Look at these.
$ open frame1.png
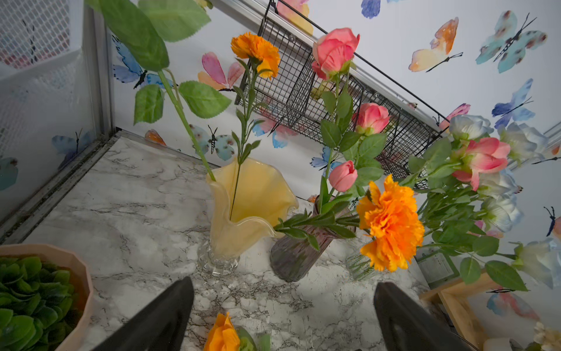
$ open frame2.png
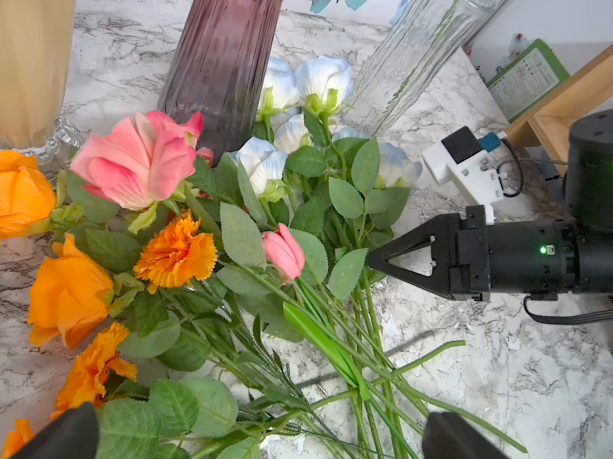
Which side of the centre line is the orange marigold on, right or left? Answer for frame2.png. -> left
